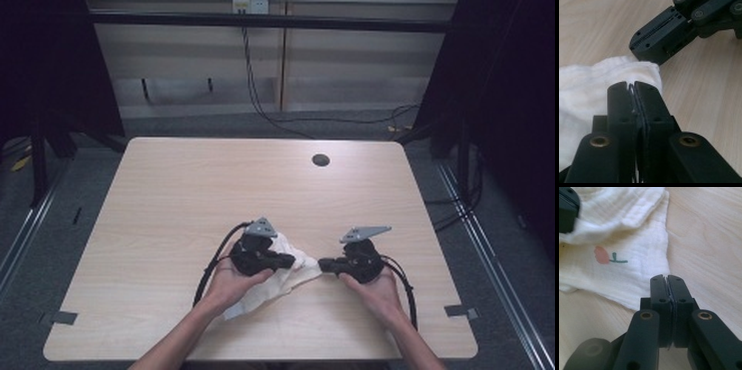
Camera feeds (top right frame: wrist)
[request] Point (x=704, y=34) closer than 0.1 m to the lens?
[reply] No.
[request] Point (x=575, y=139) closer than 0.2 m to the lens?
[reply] Yes.
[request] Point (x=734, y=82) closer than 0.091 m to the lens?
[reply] No.
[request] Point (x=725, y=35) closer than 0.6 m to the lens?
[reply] Yes.
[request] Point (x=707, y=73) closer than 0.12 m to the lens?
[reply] No.
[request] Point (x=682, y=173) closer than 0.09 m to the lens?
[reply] Yes.
